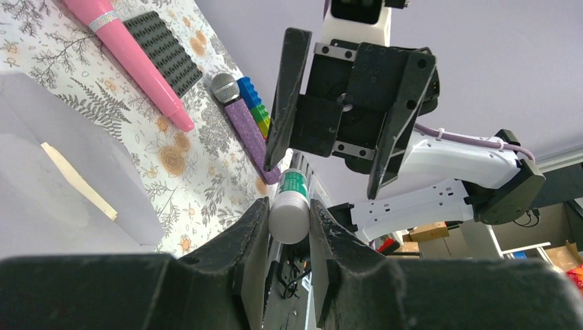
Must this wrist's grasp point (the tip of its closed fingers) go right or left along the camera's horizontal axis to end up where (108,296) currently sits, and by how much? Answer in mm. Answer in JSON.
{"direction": "left", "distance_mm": 17}

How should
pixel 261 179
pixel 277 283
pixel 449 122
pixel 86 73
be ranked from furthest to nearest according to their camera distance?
pixel 449 122 → pixel 261 179 → pixel 277 283 → pixel 86 73

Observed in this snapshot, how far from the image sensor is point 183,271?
4.1 cm

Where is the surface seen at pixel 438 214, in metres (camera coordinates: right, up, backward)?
(0.241, -0.077, -0.487)

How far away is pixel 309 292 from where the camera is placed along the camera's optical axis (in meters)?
0.61

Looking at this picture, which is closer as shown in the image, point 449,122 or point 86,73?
point 86,73

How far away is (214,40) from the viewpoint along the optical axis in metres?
0.66

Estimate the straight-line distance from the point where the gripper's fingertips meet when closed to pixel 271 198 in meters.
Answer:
0.48

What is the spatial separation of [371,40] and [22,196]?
0.33 metres

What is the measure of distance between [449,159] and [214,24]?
1.910ft

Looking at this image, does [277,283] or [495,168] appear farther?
[277,283]

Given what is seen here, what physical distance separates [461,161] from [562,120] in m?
0.53

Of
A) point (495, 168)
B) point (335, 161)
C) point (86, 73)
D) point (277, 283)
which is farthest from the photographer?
point (335, 161)

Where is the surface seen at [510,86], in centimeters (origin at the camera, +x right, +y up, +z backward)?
(50.2, 18.7, -67.4)

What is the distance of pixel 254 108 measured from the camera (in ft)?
2.00

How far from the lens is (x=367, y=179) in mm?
899

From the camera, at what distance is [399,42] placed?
0.65 meters

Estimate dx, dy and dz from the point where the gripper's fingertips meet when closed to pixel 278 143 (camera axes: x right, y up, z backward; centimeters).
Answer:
(-0.8, 3.6, -5.7)

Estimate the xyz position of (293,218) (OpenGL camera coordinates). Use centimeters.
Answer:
(0.0, -2.3, -13.2)

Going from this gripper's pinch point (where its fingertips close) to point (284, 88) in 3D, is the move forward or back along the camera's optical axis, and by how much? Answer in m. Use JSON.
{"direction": "forward", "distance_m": 0.079}

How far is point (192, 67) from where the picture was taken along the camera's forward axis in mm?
525

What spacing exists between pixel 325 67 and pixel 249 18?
1.630 feet

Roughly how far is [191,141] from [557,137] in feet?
2.82

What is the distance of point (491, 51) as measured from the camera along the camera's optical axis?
0.64 meters

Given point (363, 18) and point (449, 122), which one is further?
point (449, 122)

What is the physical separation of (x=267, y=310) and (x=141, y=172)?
0.29 meters

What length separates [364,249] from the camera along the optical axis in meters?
0.08
